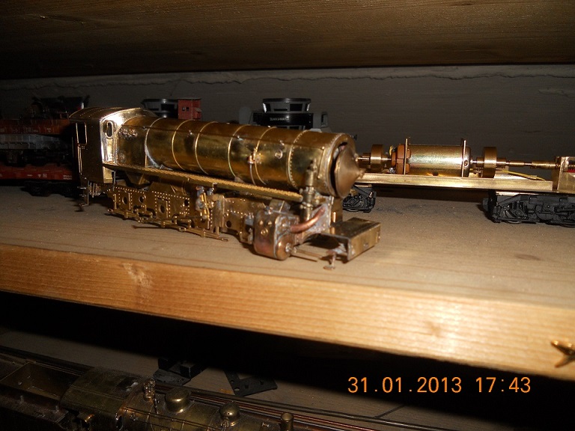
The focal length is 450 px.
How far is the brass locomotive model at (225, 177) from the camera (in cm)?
19.1
